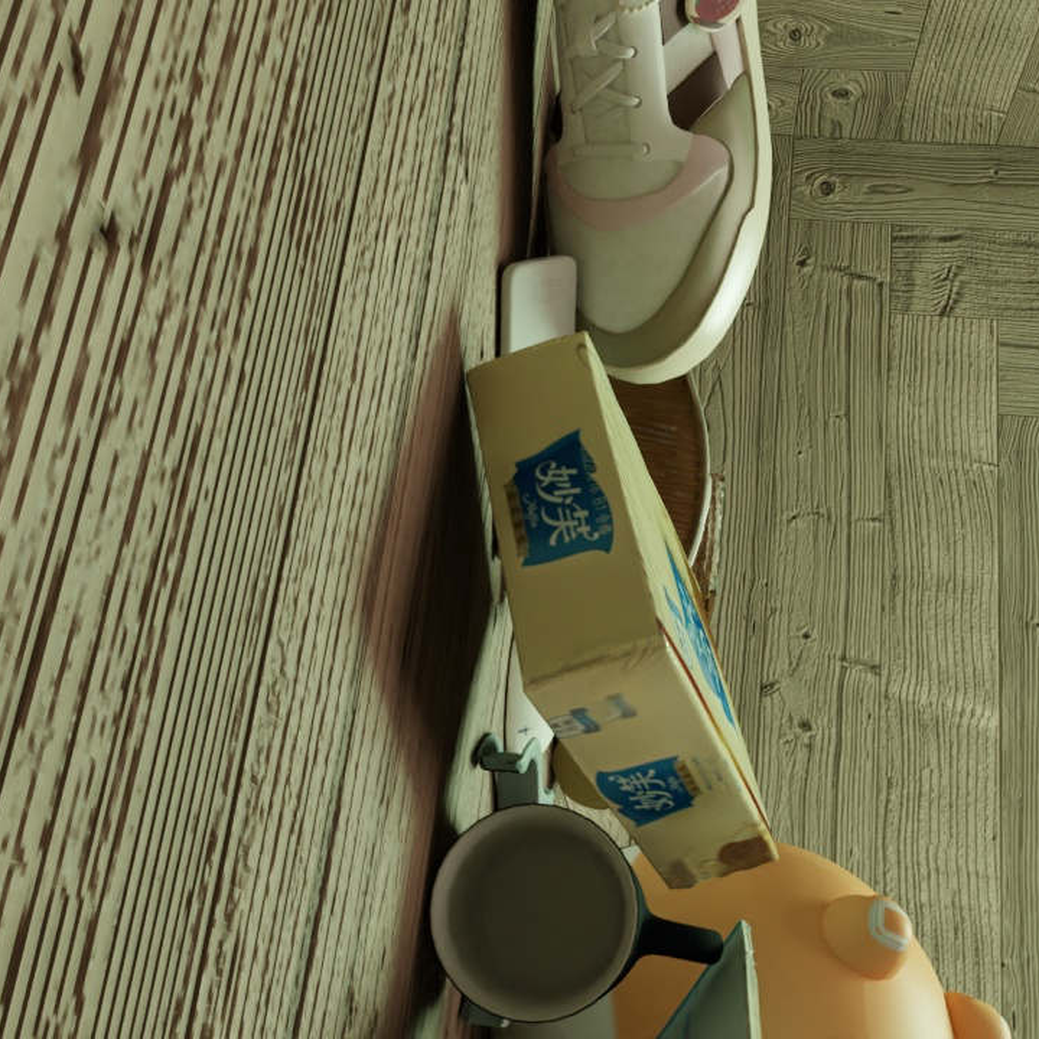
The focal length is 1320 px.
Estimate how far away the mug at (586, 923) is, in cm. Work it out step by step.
Endpoints: (432, 935), (720, 935)
Physical size ~ 12.4 cm
Size in the image = 720 - 432 = 288 px
Distance from the camera = focal length * physical size / size in the image = 1320 * 12.4 / 288 = 56.8 cm
